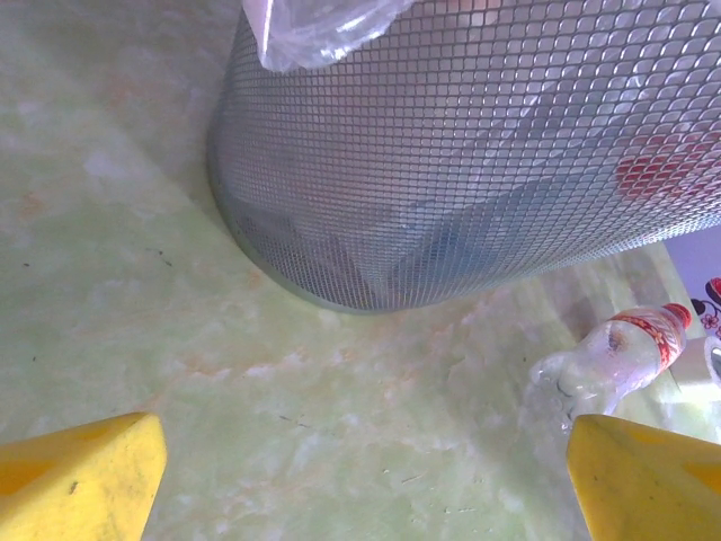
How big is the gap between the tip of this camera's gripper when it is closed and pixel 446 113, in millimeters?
113

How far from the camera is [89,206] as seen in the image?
0.244 meters

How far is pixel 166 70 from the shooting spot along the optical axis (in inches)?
11.60

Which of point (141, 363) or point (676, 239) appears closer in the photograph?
point (141, 363)

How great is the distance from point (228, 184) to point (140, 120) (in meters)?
0.074

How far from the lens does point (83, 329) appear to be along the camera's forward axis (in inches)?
8.81

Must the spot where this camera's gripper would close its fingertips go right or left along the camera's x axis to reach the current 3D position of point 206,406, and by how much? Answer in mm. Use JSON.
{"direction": "left", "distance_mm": 85}

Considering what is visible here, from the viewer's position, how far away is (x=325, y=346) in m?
0.288

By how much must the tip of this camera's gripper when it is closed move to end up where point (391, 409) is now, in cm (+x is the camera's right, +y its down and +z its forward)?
(2.0, 6.4, 20.2)

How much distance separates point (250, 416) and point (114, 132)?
18.7 cm

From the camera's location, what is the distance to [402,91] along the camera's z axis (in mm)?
163

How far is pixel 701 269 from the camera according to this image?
594 mm

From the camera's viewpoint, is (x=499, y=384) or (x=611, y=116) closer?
(x=611, y=116)

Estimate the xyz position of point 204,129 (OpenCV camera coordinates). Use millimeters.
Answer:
(-105, -94, 295)

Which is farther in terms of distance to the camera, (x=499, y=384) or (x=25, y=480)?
(x=499, y=384)

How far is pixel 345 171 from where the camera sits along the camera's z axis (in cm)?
19.7

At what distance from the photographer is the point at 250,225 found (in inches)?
10.50

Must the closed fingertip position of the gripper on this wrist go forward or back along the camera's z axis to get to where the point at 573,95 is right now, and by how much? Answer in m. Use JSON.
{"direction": "forward", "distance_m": 0.048}

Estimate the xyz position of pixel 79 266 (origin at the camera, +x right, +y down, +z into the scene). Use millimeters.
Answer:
(-149, -2, 232)

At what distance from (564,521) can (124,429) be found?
371 mm

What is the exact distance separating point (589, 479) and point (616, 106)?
0.376ft

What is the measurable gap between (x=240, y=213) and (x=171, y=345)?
0.085m

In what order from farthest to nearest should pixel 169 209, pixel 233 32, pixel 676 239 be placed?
pixel 676 239, pixel 233 32, pixel 169 209

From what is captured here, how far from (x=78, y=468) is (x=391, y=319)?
0.263m

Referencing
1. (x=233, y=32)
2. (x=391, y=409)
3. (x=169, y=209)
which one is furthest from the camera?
(x=233, y=32)

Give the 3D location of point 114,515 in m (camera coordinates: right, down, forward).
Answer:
(-0.043, 0.043, 0.076)

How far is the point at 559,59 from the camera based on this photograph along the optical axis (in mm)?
140
